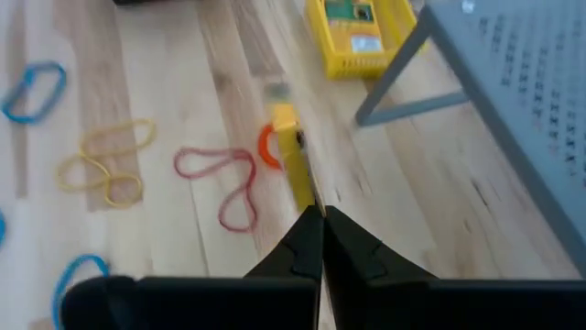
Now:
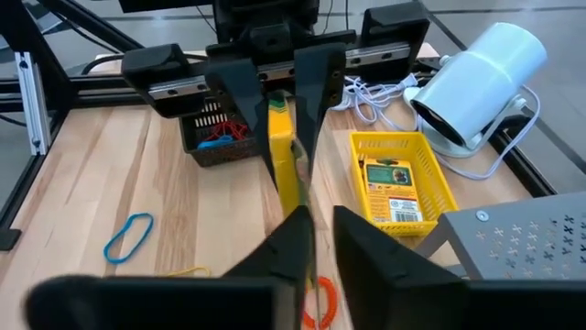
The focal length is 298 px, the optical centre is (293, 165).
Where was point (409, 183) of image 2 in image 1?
[371, 21]
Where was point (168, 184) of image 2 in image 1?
[74, 26]
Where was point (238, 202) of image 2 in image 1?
[175, 45]
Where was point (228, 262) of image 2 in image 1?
[174, 111]
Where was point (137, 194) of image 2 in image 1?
[32, 39]
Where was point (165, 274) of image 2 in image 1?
[97, 129]
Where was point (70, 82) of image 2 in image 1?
out of view
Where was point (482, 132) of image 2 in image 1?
out of view
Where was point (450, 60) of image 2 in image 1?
out of view
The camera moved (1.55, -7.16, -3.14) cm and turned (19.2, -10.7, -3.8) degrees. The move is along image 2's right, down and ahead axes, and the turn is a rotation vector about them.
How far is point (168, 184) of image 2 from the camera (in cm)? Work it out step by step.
Match in image 1: (74, 26)
Lens distortion: small
Corrected for the turn = (74, 26) rotated by (-19.2, 10.7, 3.8) degrees = (170, 133)
Parallax in y = 133 − 184 = -51 px
Pixels from centre = 133 − 165 = -32 px
Depth = (focal length × move down − pixels from centre × move ahead) ÷ parallax = (298 × (-7.16) − (-32) × (-3.14)) ÷ (-51) = (-2133.68 − 100.48) ÷ (-51) = -2234.16 ÷ (-51) = 43.8 cm
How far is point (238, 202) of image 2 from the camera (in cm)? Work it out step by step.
Match in image 1: (175, 45)
Lens distortion: small
Corrected for the turn = (175, 45) rotated by (-19.2, 10.7, 3.8) degrees = (246, 149)
Parallax in y = 149 − 202 = -53 px
Pixels from centre = 149 − 165 = -16 px
Depth = (focal length × move down − pixels from centre × move ahead) ÷ parallax = (298 × (-7.16) − (-16) × (-3.14)) ÷ (-53) = (-2133.68 − 50.24) ÷ (-53) = -2183.92 ÷ (-53) = 41.2 cm
